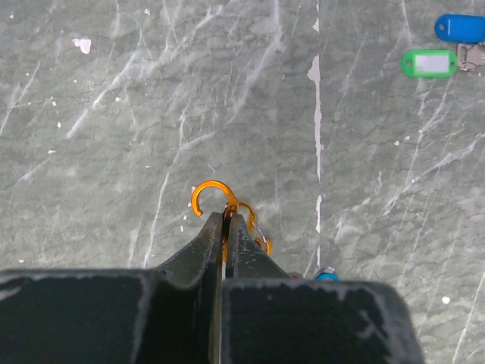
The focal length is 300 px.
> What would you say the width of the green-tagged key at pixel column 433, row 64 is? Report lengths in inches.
About 0.9 in.
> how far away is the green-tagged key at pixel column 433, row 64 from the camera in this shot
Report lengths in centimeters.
Approximately 24.8 cm.
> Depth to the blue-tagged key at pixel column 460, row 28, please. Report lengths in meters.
Approximately 0.247 m.
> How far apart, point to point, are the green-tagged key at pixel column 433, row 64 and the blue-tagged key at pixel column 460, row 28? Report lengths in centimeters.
Estimated: 3.7 cm.
